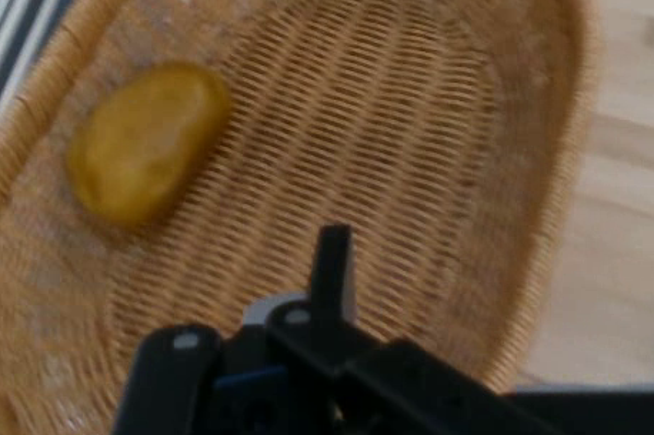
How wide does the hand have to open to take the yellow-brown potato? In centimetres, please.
5.8

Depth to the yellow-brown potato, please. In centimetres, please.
42.0

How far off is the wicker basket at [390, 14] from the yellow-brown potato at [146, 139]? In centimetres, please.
15.9

